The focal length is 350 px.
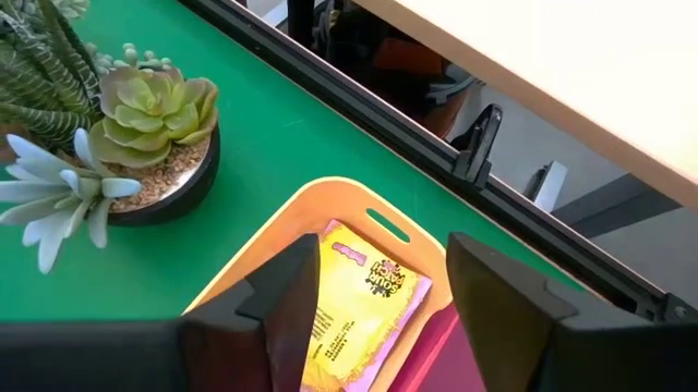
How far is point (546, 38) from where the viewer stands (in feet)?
1.147

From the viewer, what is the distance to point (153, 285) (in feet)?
0.745

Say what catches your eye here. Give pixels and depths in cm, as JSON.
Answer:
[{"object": "yellow packet", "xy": [360, 310], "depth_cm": 21.5}]

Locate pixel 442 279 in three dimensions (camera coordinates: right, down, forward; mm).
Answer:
(54, 48, 210)

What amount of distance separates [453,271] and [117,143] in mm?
179

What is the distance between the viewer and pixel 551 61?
33.7 cm

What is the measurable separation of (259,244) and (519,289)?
0.494ft

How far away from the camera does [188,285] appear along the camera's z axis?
23.0cm

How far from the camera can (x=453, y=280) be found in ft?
0.330

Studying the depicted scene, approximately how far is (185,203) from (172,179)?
0.021 metres

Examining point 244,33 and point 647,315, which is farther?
point 244,33

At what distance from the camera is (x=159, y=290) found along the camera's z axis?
0.227 m

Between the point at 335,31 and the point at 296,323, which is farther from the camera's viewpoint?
the point at 335,31

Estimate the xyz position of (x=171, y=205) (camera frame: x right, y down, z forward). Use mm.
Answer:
(-100, 4, 199)

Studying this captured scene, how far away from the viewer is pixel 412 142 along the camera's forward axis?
28.7 centimetres

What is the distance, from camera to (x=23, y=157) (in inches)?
5.86

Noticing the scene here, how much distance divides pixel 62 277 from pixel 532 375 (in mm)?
266

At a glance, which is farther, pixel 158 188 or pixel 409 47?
pixel 409 47
